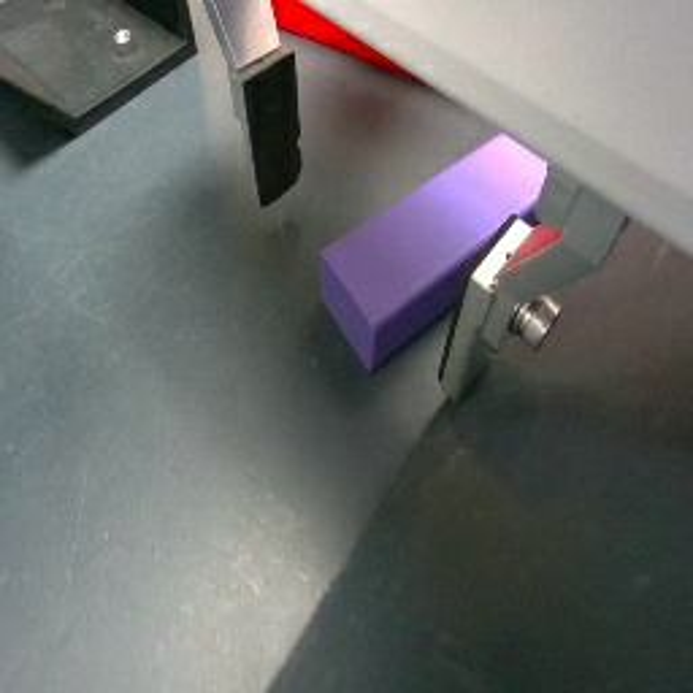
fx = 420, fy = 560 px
Query: Say the depth of point <136, 439>. Answer in mm. Roughly is fine.
Result: Seen from the camera, point <136, 439> lies at a depth of 140 mm.
Query: Say which is nearer to the lens: point <567, 548> or point <355, 152>.
Result: Comparing how far point <567, 548> and point <355, 152> are from the camera, the nearer is point <567, 548>.
Query: Tell me how far into the scene point <142, 299> sits, measured from the camera. Answer in mm. Roughly is fine.
Result: From where the picture was taken, point <142, 299> is about 166 mm away.
Query: Estimate the distance from the camera to point <580, 309>. Answer in mm. Roughly is fine.
Result: The estimated depth of point <580, 309> from the camera is 120 mm.
Query: How far does point <477, 526> lie from the point of view of this shot? Answer in mm. Roughly is fine.
Result: The camera depth at point <477, 526> is 93 mm.
Query: What's the camera's distance to point <391, 263>? Answer in mm. Roughly is fine.
Result: From the lens, point <391, 263> is about 146 mm away.
